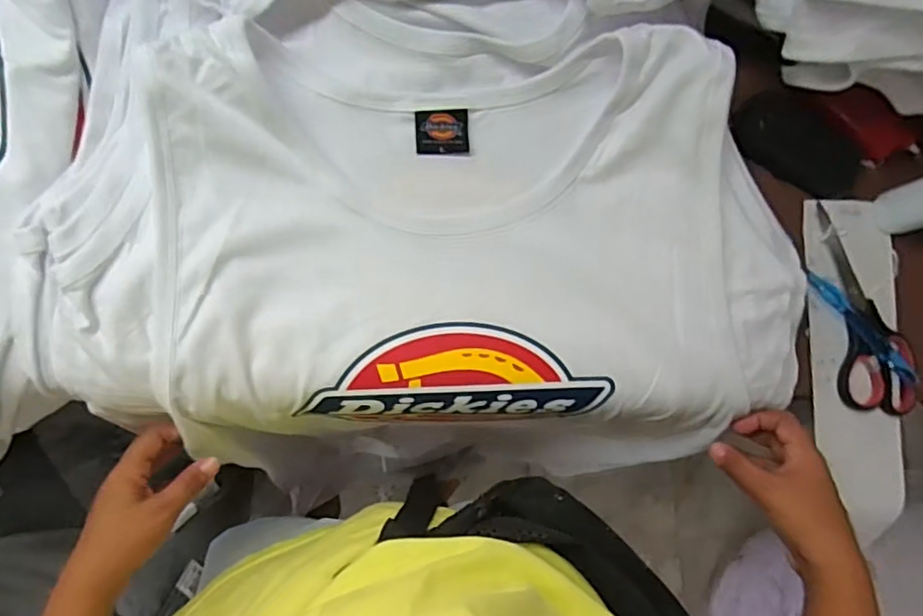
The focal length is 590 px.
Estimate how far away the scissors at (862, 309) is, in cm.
49.1
